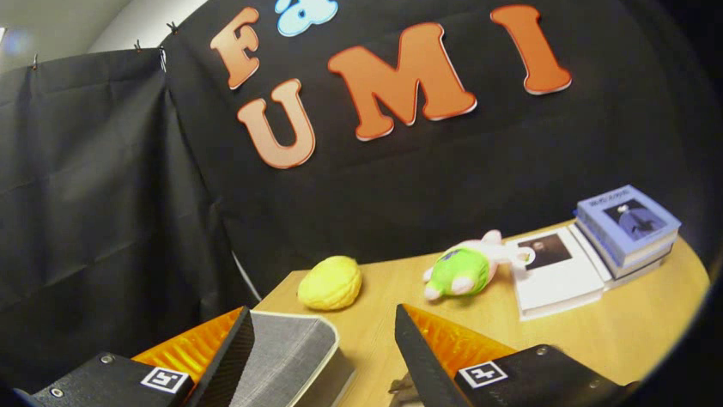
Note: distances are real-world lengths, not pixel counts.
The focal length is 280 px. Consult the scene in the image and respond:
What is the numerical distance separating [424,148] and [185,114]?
3.335 ft

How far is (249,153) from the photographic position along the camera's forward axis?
0.973m

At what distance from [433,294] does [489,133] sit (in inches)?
19.53

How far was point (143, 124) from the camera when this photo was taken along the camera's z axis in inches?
33.40

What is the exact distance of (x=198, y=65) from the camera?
0.921m

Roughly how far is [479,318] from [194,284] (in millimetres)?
991

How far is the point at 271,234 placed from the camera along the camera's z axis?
3.493 ft

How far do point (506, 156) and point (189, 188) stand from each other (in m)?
1.115

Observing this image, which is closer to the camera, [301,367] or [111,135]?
[301,367]

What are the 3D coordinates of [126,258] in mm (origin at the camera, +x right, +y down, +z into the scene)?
(-797, 236, 705)

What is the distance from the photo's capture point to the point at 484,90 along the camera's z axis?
65.3 centimetres

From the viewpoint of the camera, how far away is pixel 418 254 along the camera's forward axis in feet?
2.879

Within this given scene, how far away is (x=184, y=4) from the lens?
912 mm

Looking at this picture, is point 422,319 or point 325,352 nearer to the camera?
point 422,319

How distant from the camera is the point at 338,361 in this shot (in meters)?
0.345

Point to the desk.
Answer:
(624, 328)

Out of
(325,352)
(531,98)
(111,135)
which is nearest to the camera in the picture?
(325,352)

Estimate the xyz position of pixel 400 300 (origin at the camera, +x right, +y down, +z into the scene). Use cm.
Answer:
(9.3, 24.9, 59.9)
